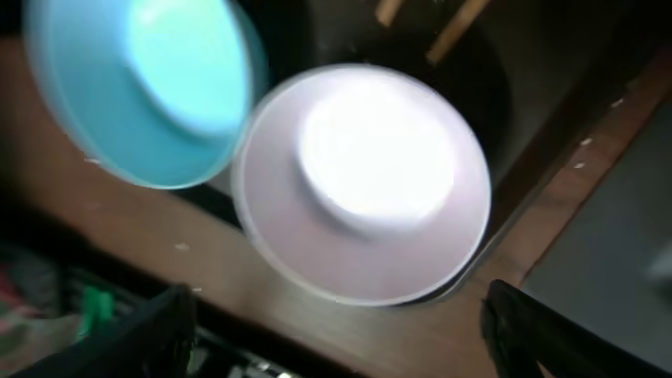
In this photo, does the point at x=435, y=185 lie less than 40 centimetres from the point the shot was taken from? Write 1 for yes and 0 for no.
1
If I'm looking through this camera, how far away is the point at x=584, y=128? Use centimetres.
About 16.1 centimetres from the camera.
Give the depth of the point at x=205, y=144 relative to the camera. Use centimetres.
Looks like 20.8 centimetres.
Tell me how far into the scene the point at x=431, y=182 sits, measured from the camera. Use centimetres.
I'd estimate 17.9 centimetres.
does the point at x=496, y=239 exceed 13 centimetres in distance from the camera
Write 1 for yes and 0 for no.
1
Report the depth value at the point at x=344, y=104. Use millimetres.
Roughly 168 millimetres from the viewpoint.
